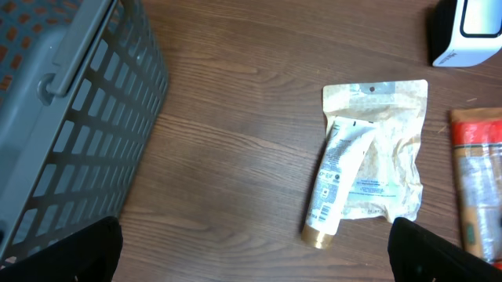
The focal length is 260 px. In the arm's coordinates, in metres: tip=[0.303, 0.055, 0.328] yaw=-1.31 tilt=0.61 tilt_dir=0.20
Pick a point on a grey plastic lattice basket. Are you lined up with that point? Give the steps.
Grey plastic lattice basket: at (84, 70)
Where the gripper would land, going straight down: (242, 192)
Offset right in the picture ≈ -0.124 m
Offset up in the picture ≈ 0.099 m
Picture right, in the arm's axes = (cos(yaw), sin(yaw)) = (cos(-1.31), sin(-1.31)) = (0.258, -0.966)
Picture up, in the arm's axes = (-sin(yaw), cos(yaw)) = (0.966, 0.258)
Move = offset right × picture right + offset up × picture up = -0.124 × (0.258, -0.966) + 0.099 × (0.966, 0.258) = (0.064, 0.145) m
Target = tip + move = (0.303, 0.055) + (0.064, 0.145) = (0.367, 0.200) m
Length of the move = √(0.064² + 0.145²) = 0.158 m
Lined up (within 0.02 m)? 0.158 ≥ 0.02, so no
